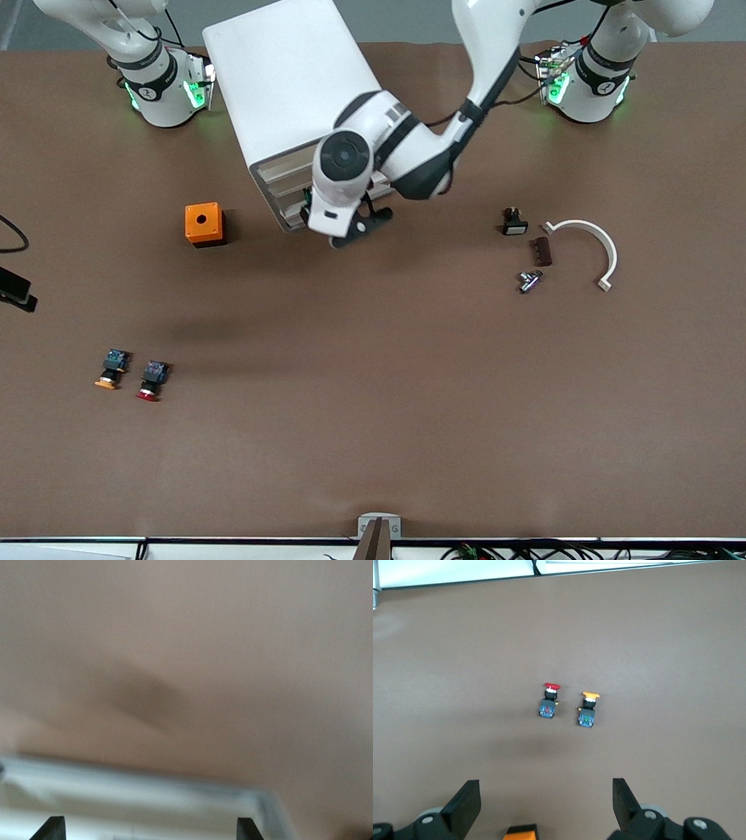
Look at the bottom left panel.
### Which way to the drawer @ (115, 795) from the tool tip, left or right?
left

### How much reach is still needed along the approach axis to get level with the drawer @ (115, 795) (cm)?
11.1

